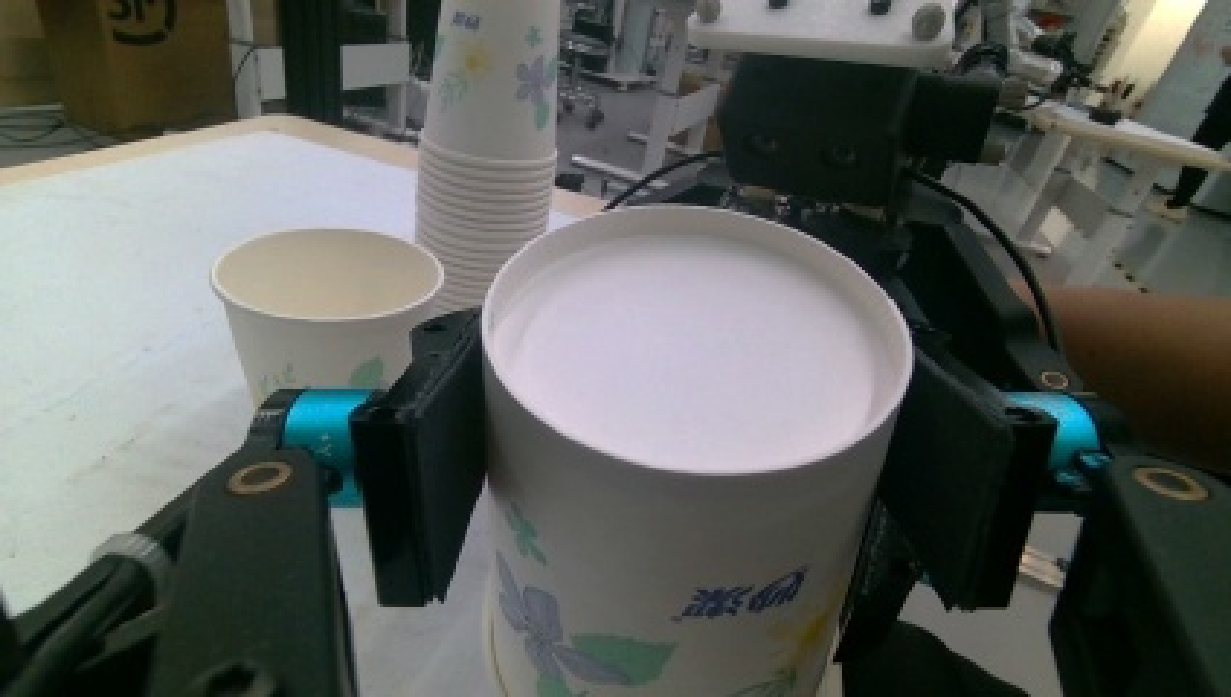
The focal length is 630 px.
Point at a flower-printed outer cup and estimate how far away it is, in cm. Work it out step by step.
Pixel: (489, 117)
Edges: (432, 76), (557, 81)
Size in pixels = sqrt((557 - 432)^2 + (81 - 76)^2) = 125 px
True size: about 5.9 cm
Depth = focal length * true size / size in pixels = 630 * 5.9 / 125 = 29.7 cm
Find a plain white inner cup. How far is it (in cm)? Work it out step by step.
Pixel: (698, 341)
Edges: (486, 339), (907, 339)
Size in pixels = 907 - 486 = 421 px
True size: about 4.9 cm
Depth = focal length * true size / size in pixels = 630 * 4.9 / 421 = 7.3 cm
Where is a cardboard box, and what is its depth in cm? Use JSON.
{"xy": [137, 50], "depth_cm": 197.2}
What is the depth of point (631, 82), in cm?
404.7
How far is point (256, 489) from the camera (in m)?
0.065
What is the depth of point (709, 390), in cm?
6.9
